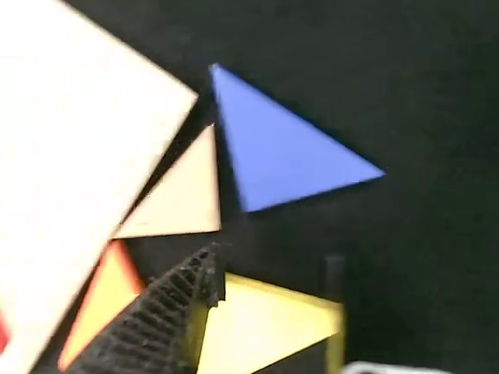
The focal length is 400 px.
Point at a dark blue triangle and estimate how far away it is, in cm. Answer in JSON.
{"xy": [278, 149], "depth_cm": 13.1}
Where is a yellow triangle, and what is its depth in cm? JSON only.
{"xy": [261, 328], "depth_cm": 15.2}
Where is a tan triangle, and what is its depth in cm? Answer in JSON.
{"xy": [183, 197], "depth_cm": 13.4}
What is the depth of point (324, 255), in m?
0.153
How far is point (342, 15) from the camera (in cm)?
13.1
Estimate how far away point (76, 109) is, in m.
0.123
